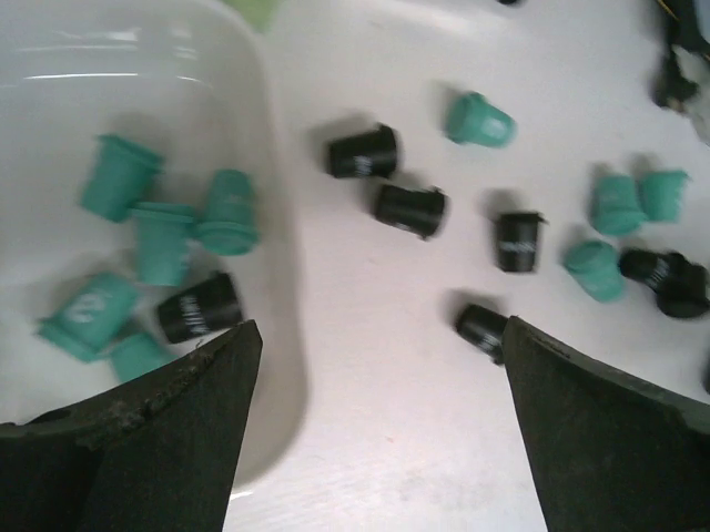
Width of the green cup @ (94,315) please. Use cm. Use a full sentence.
Edge to edge, the green cup @ (94,315) spans 2.7 centimeters.
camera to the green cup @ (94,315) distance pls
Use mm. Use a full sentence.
The distance between the lens and the green cup @ (94,315) is 213 millimeters.
